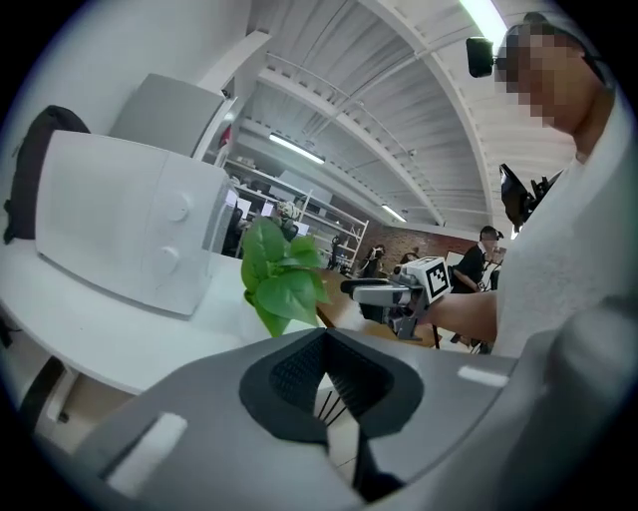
**Question:** I want to know how far point (345, 164) is from the camera.
**Answer:** About 3.34 m.

**Question:** Can you estimate how far point (297, 178) is from point (345, 164)?
**Answer:** The distance is about 1.46 m.

**Question:** Estimate the distance that separates point (343, 165) and point (389, 139).
**Answer:** They're about 1.57 m apart.

**Question:** Tell me whether point (450, 232) is closer to the camera than point (295, 132). Write 1 for yes and 0 for no.
**Answer:** 0

**Question:** What distance separates point (450, 232) from point (295, 132)?
**Answer:** They're about 4.68 m apart.

**Question:** How far from the camera would you say point (343, 165) is?
**Answer:** 3.41 m or so.

